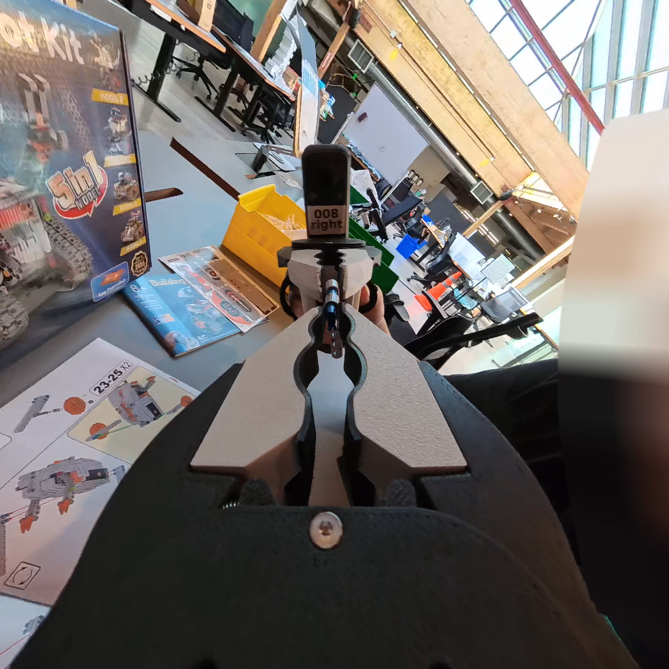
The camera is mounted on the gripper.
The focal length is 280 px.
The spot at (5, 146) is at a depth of 0.18m.
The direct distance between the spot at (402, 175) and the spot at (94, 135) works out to 3.96m.
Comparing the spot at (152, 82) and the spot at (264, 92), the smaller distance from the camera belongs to the spot at (152, 82).
